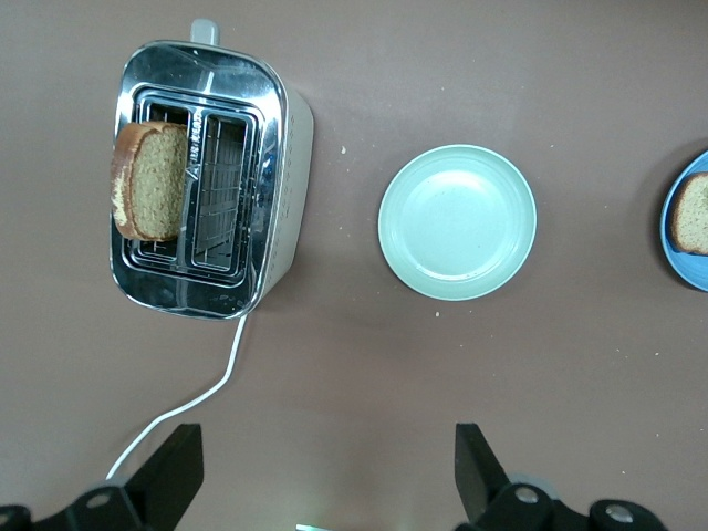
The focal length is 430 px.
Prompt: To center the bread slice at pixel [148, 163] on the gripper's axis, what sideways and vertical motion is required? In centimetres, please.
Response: left: 16.6 cm; up: 13.5 cm

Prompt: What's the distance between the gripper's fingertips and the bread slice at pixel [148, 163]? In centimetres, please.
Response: 29.7 cm

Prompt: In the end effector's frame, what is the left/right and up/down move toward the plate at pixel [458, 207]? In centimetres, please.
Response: right: 14.0 cm; up: 10.9 cm

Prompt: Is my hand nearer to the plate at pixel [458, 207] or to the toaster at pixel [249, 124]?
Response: the toaster

